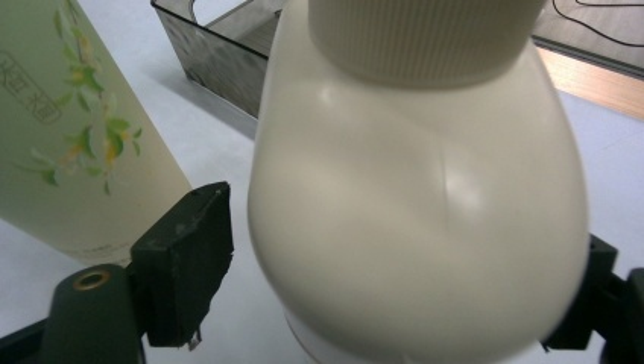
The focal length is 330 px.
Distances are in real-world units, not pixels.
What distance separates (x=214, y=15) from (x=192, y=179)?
8.59 inches

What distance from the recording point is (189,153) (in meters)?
0.277

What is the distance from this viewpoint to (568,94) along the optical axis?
12.14 inches

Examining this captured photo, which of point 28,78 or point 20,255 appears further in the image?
point 20,255

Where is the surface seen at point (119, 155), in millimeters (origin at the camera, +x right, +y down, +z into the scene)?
(-87, -11, 141)

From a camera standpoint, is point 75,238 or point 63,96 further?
point 75,238

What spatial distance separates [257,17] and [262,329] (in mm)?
260

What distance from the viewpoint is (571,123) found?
28.7 cm

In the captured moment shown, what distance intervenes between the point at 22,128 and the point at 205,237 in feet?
0.273

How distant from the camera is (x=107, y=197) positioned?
0.146 meters

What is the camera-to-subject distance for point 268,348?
0.635ft

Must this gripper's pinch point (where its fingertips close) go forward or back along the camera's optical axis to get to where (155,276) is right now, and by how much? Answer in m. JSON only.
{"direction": "back", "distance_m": 0.048}

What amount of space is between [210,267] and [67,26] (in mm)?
97

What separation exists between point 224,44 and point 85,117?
143 mm

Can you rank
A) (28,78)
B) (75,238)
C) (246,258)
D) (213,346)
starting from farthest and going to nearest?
(246,258)
(213,346)
(75,238)
(28,78)

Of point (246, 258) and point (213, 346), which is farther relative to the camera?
point (246, 258)

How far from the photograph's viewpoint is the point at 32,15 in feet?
0.320

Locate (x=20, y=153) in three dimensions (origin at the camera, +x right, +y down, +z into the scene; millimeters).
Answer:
(-102, -9, 111)

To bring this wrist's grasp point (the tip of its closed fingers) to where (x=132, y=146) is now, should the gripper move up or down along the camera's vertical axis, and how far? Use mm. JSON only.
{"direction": "up", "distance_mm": 22}

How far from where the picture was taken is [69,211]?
13.9cm

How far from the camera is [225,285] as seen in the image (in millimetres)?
214

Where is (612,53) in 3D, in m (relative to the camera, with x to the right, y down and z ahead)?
(1.188, -0.522, 1.338)

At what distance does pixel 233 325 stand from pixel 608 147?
1.056 feet

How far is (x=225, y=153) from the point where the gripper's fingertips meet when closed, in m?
0.188

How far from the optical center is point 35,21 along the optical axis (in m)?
0.099

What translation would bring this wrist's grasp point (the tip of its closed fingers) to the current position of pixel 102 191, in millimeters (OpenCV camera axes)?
(-104, -2, 30)

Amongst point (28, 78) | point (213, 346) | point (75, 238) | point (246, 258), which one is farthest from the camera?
point (246, 258)
